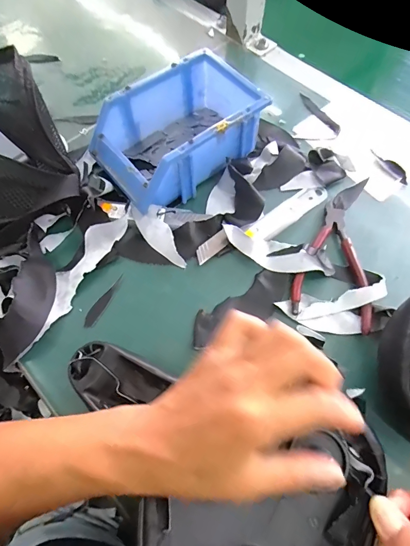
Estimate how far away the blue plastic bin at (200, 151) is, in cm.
39.9
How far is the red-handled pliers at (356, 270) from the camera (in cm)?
36.6
